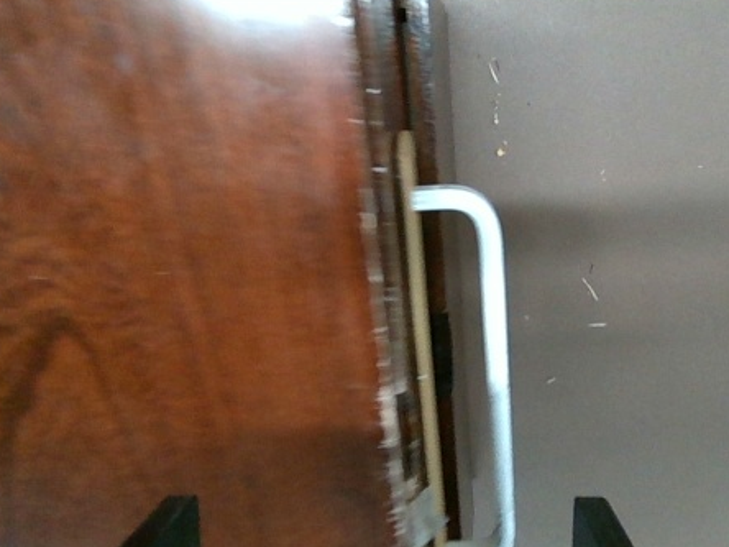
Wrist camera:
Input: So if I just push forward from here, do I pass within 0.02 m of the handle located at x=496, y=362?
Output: No.
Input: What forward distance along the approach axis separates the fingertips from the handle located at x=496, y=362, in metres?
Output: ~0.085 m.
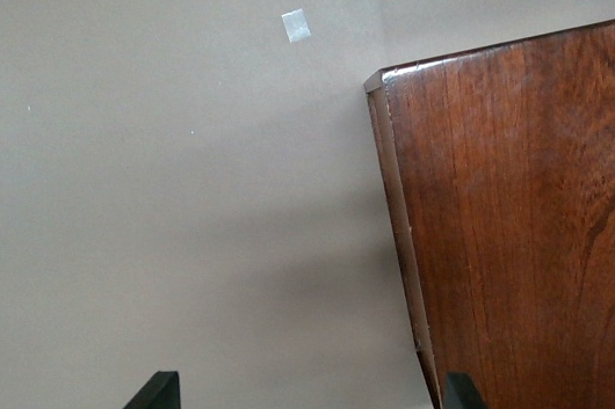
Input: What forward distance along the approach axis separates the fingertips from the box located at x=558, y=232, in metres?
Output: ~0.166 m.
